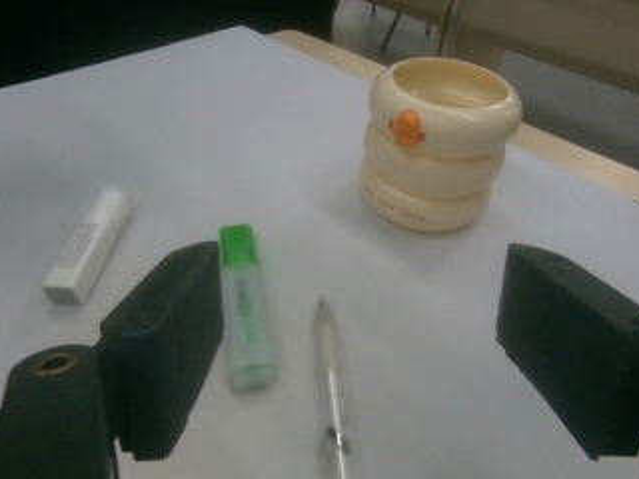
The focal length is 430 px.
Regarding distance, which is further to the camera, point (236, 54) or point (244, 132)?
point (236, 54)

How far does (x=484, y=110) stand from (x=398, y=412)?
18.4cm

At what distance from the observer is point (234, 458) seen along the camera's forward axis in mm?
204

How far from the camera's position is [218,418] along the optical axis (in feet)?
0.713

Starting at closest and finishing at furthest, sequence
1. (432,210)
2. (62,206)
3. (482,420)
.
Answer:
(482,420)
(432,210)
(62,206)

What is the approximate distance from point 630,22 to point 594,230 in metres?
1.364

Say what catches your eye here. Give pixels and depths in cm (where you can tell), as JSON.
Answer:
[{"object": "green-capped highlighter", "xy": [248, 300], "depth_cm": 25.4}, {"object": "white tube", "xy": [86, 244], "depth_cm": 27.1}, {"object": "clear pen", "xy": [332, 386]}, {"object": "cream ringed pen holder", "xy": [442, 140], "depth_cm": 26.6}]

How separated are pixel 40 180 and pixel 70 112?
115mm

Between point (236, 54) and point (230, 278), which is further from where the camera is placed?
point (236, 54)

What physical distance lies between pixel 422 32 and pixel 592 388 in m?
2.842

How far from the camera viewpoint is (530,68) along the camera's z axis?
2271mm

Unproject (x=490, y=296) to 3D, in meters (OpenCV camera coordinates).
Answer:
(0.112, 0.038, 0.285)

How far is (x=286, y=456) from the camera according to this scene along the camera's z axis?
0.675ft

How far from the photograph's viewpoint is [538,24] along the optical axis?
58.14 inches

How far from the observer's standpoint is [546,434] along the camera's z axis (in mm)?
220

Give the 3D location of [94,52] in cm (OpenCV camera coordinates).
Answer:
(-40.0, -33.3, 76.9)

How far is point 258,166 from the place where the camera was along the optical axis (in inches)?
14.84

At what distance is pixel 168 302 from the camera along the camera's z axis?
74mm
